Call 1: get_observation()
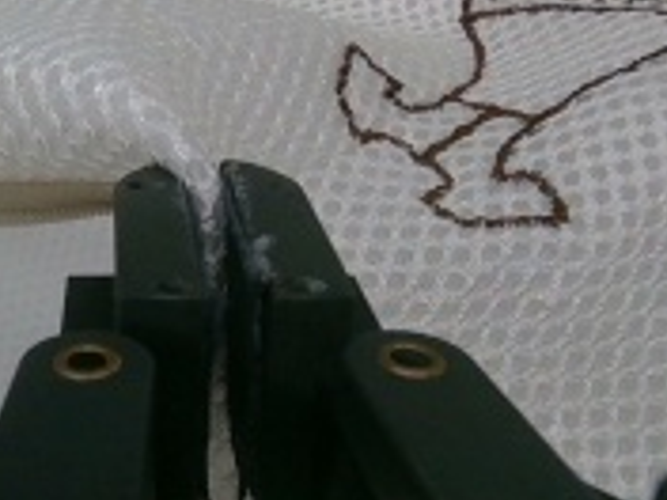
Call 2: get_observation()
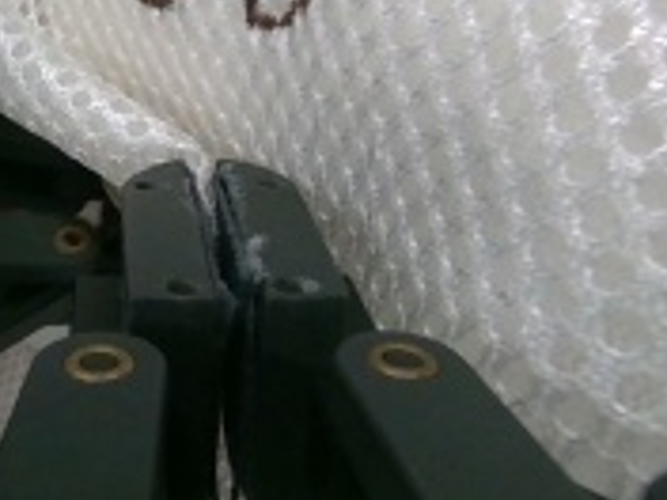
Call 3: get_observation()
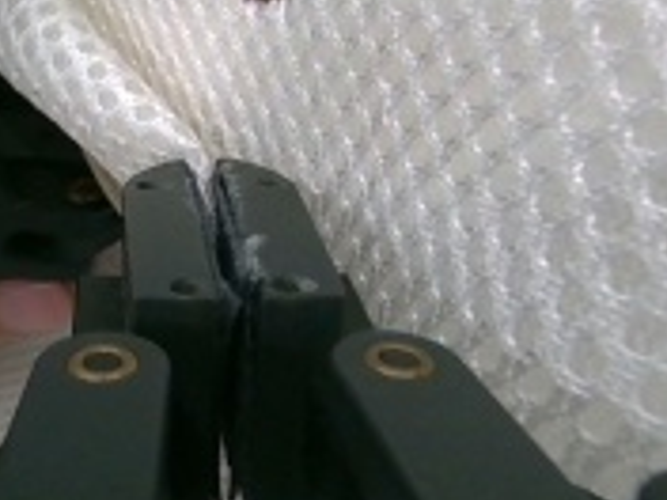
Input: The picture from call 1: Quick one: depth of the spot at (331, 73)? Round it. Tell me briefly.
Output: Close to 17 centimeters.
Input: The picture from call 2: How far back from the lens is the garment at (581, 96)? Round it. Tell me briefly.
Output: Somewhere near 10 centimeters.
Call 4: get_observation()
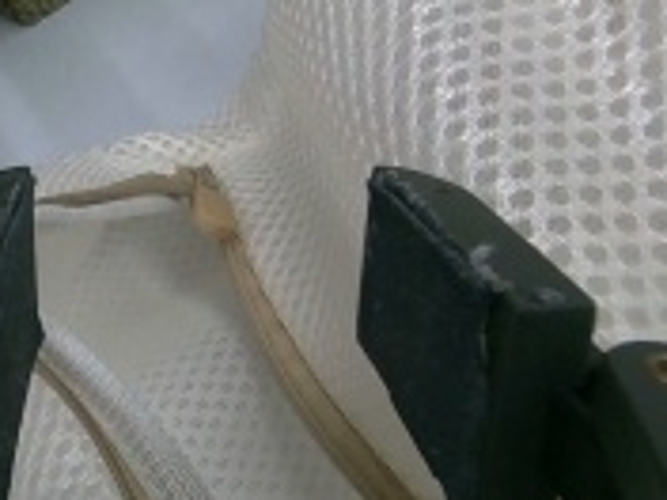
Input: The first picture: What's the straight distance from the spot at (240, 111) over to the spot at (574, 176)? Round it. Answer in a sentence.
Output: The distance is about 6 centimeters.
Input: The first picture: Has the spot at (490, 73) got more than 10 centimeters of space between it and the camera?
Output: Yes
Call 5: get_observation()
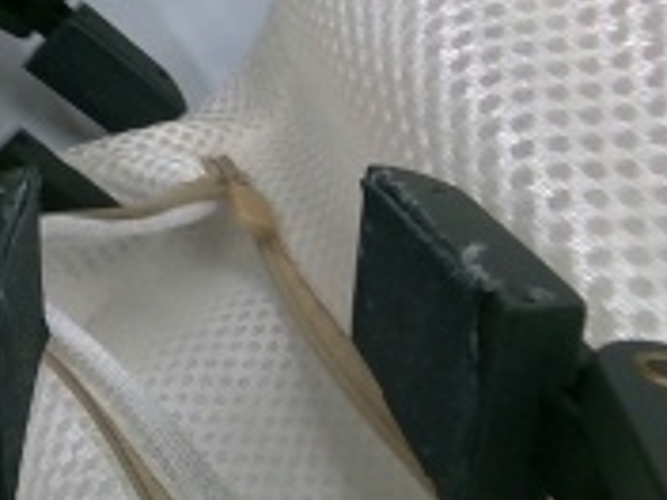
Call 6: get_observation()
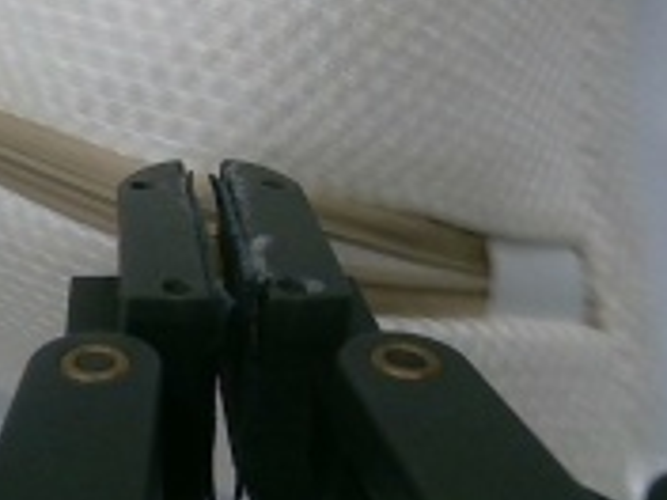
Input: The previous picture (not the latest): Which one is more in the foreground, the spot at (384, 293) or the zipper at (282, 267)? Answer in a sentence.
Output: It's the spot at (384, 293).
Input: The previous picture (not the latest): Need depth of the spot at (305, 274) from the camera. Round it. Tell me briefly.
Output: Around 18 centimeters.
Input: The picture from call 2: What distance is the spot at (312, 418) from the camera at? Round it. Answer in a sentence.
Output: I'd estimate 8 centimeters.
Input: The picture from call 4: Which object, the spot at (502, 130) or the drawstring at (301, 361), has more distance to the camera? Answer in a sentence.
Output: The drawstring at (301, 361) lies farther out.
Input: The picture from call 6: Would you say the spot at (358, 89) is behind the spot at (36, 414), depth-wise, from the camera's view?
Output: Yes
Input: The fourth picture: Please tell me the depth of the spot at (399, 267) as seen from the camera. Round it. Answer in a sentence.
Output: The depth is 10 centimeters.
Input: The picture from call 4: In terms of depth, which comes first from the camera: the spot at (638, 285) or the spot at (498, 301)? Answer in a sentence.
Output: The spot at (498, 301) is the nearer one.
